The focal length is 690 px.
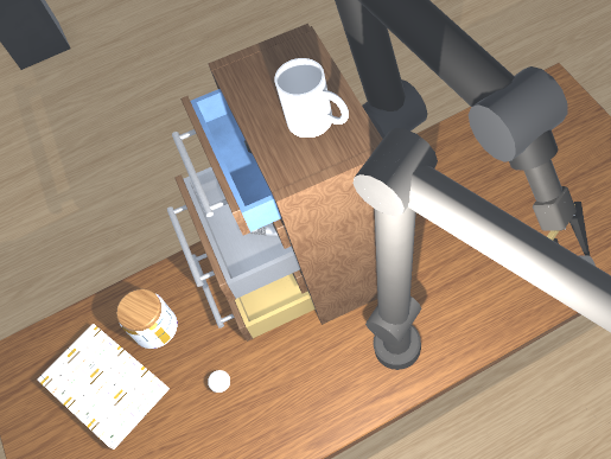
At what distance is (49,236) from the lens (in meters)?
2.65

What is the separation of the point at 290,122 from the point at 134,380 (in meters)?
0.60

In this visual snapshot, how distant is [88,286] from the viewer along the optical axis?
8.246 feet

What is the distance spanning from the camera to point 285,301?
4.356 ft

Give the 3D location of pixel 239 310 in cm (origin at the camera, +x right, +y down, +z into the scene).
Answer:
(-12.0, 14.7, 127.9)

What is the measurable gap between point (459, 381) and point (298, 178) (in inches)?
20.25

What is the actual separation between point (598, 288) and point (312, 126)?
18.09 inches

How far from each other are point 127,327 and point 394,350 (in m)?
0.48

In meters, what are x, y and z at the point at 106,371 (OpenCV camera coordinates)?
(-0.365, 0.262, 1.311)

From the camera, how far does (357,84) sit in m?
2.79

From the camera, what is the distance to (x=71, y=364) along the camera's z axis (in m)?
1.33

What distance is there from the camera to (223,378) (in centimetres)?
125.3

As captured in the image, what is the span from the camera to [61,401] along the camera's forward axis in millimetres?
1295

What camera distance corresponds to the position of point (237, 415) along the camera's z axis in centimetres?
125.1

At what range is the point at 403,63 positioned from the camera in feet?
9.23

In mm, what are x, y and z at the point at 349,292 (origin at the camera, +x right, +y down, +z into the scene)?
(79, 113, 1251)

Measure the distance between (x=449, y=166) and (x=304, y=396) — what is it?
1.859 feet

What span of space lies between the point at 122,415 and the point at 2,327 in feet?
4.64
